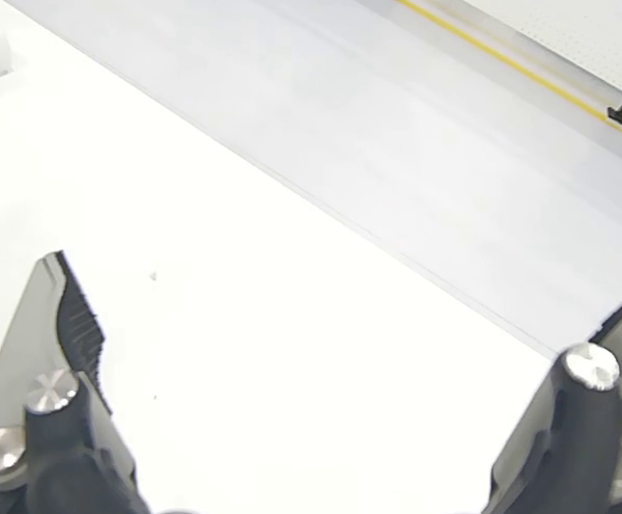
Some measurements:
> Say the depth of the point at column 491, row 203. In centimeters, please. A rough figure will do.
166 centimeters.
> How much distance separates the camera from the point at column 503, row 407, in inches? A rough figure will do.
18 inches.
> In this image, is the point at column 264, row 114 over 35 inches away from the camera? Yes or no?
Yes.
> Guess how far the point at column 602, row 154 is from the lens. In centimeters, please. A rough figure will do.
212 centimeters.
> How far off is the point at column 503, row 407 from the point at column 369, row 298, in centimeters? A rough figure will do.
16 centimeters.
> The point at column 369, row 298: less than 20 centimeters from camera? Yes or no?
No.
